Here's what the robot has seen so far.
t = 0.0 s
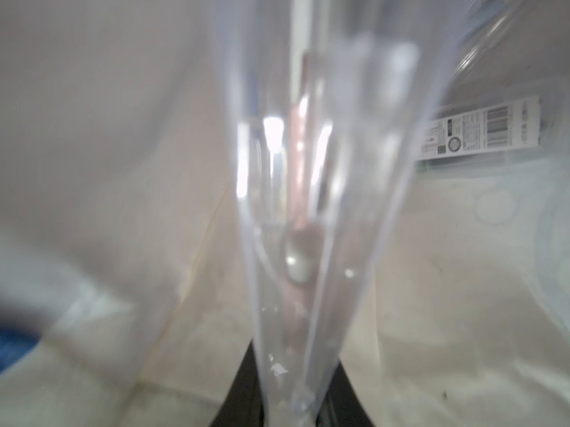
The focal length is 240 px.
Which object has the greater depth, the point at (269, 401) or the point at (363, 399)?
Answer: The point at (363, 399).
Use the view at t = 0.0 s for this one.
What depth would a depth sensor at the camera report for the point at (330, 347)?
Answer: 152 mm.
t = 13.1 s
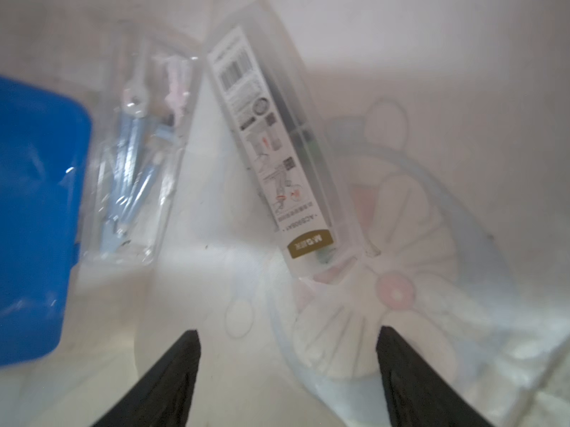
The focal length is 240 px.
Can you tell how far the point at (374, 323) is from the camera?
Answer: 142 mm.
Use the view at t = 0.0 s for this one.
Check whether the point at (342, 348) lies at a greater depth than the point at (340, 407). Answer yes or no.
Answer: Yes.
